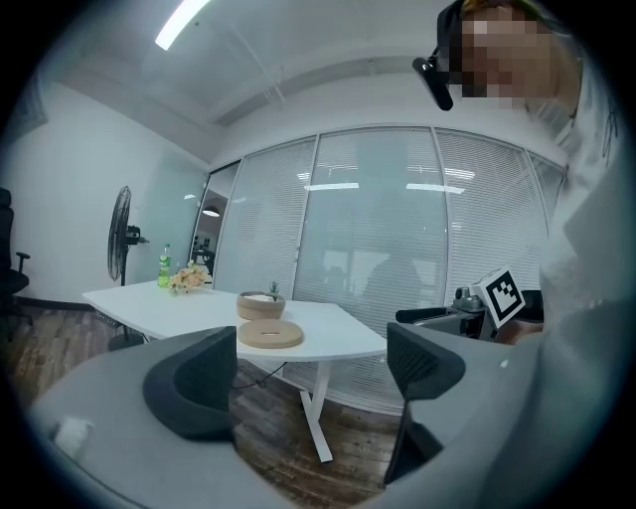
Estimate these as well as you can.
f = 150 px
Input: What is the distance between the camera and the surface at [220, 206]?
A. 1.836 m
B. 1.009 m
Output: A
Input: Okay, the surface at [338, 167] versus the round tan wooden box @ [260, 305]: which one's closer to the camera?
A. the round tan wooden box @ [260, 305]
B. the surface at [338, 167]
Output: A
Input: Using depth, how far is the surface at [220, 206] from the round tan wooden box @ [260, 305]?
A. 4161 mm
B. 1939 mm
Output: B
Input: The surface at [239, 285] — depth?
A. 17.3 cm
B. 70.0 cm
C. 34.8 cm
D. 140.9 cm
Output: D
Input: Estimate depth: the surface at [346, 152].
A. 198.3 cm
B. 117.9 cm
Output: B
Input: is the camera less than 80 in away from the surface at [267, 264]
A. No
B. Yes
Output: B
